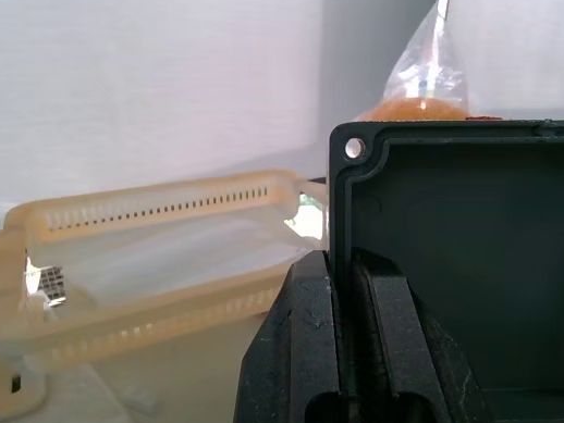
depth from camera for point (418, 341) From the viewpoint of this photo, point (418, 341) is 63mm away.
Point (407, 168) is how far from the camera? Relative to the camera, point (407, 168) sits at a depth of 99mm.
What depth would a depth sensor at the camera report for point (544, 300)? The z-distance from the camera to point (544, 300) is 101mm.
